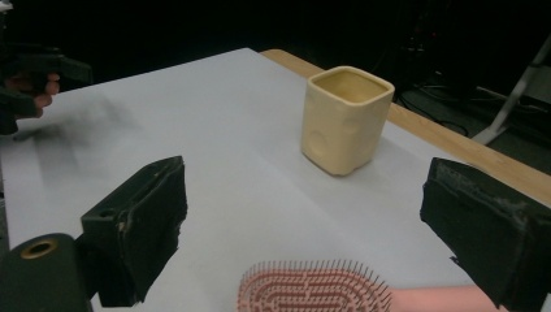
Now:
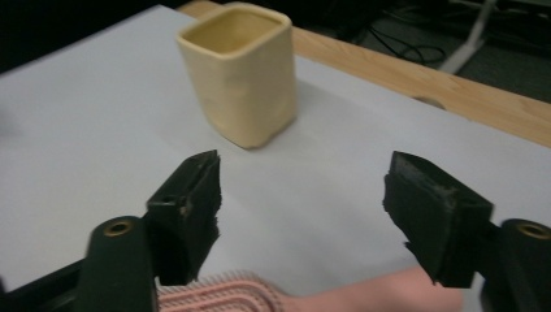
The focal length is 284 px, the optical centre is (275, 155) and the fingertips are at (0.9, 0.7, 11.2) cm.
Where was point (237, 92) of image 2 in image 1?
[349, 131]
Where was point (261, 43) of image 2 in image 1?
[376, 100]
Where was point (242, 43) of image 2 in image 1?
[349, 95]
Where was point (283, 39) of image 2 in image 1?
[387, 101]
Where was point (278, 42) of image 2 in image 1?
[385, 101]
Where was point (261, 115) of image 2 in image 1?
[356, 151]
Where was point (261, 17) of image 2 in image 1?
[368, 80]
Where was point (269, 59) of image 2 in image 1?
[376, 112]
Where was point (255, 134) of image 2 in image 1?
[347, 165]
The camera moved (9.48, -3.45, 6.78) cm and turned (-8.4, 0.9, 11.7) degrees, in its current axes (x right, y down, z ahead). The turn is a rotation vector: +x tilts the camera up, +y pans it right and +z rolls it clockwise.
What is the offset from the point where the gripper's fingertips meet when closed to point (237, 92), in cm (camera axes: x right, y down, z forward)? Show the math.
Same point in image 1: (349, 131)
Lens distortion: small
Without the rotation = (349, 131) rotated by (8.4, -0.9, -11.7) degrees = (335, 74)
Parallax in x = 335 - 237 = 98 px
Pixels from centre = 335 - 275 = 60 px
Depth = (focal length · move right - pixels from centre · move ahead) / parallax = (284 · 9.48 - 60 · 6.78) / 98 = (2692.32 - 406.8) / 98 = 2285.52 / 98 = 23.3 cm
Right of the camera = (x - centre x) · depth / focal length = (237 - 275) · 23.3 / 284 = -3.1 cm
Down from the camera = (y - centre y) · depth / focal length = (92 - 155) · 23.3 / 284 = -5.2 cm
Offset = (right, down, depth) - fingertips = (-3.1, -5.2, 23.3) - (0.9, 0.7, 11.2) = (-4.0, -5.9, 12.1) cm
Would the fingertips close on that exact spot? no
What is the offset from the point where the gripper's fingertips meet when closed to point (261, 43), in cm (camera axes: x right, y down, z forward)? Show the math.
Same point in image 1: (376, 100)
Lens distortion: small
Without the rotation = (376, 100) rotated by (8.4, -0.9, -11.7) degrees = (357, 36)
Parallax in x = 357 - 261 = 96 px
Pixels from centre = 357 - 275 = 82 px
Depth = (focal length · move right - pixels from centre · move ahead) / parallax = (284 · 9.48 - 82 · 6.78) / 96 = (2692.32 - 555.96) / 96 = 2136.36 / 96 = 22.3 cm
Right of the camera = (x - centre x) · depth / focal length = (261 - 275) · 22.3 / 284 = -1.1 cm
Down from the camera = (y - centre y) · depth / focal length = (43 - 155) · 22.3 / 284 = -8.8 cm
Offset = (right, down, depth) - fingertips = (-1.1, -8.8, 22.3) - (0.9, 0.7, 11.2) = (-2.0, -9.5, 11.1) cm
Would the fingertips close on that exact spot? no
